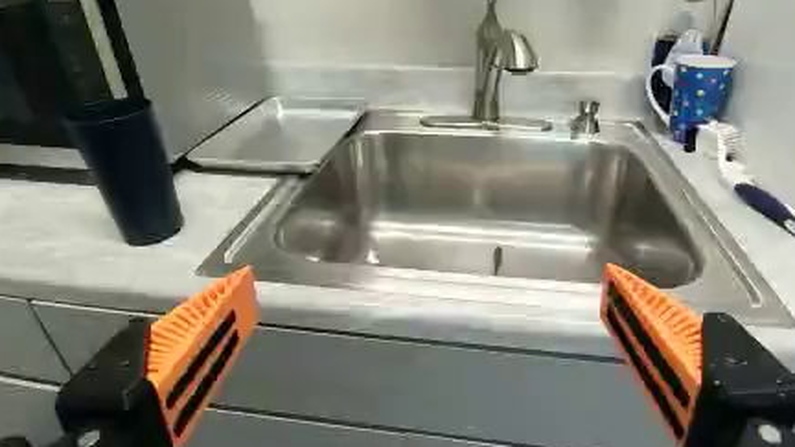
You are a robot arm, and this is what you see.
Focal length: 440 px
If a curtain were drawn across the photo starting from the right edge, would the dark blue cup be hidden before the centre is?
no
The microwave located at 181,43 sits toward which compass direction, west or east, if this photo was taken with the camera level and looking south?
east
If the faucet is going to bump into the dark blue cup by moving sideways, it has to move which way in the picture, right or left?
left
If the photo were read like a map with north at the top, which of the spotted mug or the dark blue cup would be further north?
the spotted mug
